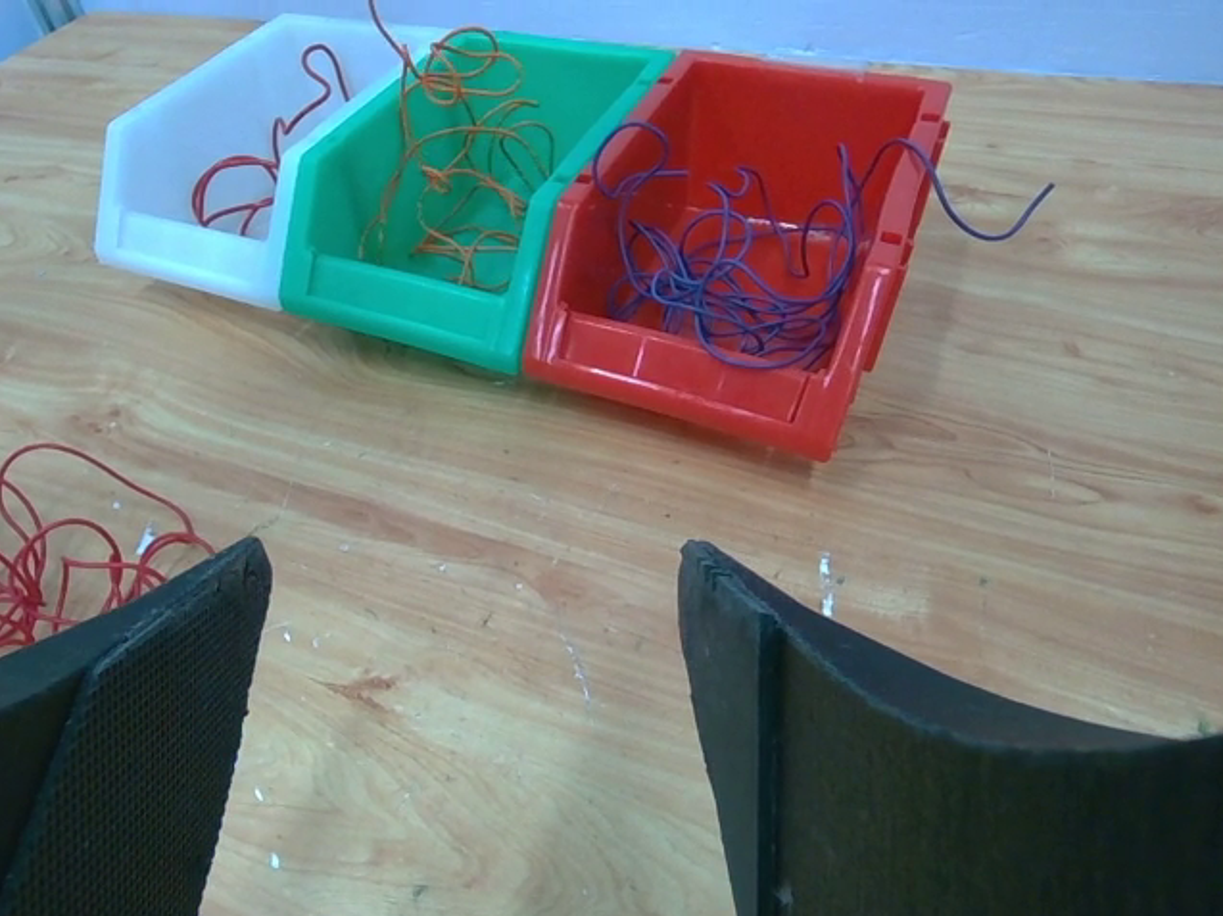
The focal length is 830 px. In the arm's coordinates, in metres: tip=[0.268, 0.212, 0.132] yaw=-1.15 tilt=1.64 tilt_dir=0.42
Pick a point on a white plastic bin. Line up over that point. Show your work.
White plastic bin: pixel (200, 123)
Spot straight below the gripper: (532, 822)
Gap right in the picture ~ -0.166 m
Gap up in the picture ~ 0.341 m
Picture right, in the arm's axes = (cos(yaw), sin(yaw)) = (cos(-1.15), sin(-1.15)) = (0.408, -0.913)
Picture up, in the arm's axes = (-sin(yaw), cos(yaw)) = (0.913, 0.408)
Move = gap right * picture right + gap up * picture up = -0.166 * (0.408, -0.913) + 0.341 * (0.913, 0.408) = (0.244, 0.291) m
Goal = tip + move = (0.268, 0.212) + (0.244, 0.291) = (0.512, 0.503) m
Length of the move = sqrt(0.244**2 + 0.291**2) = 0.380 m
Lined up to begin with (within 0.02 m)? 0.380 >= 0.02, so no
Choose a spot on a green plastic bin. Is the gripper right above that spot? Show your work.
Green plastic bin: pixel (392, 296)
Spot straight below the gripper: (532, 822)
Gap right in the picture ~ -0.051 m
Gap up in the picture ~ 0.199 m
Picture right, in the arm's axes = (cos(yaw), sin(yaw)) = (cos(-1.15), sin(-1.15)) = (0.408, -0.913)
Picture up, in the arm's axes = (-sin(yaw), cos(yaw)) = (0.913, 0.408)
Move = gap right * picture right + gap up * picture up = -0.051 * (0.408, -0.913) + 0.199 * (0.913, 0.408) = (0.161, 0.128) m
Goal = tip + move = (0.268, 0.212) + (0.161, 0.128) = (0.429, 0.340) m
Length of the move = sqrt(0.161**2 + 0.128**2) = 0.206 m
Lined up (within 0.02 m)? 0.206 >= 0.02, so no
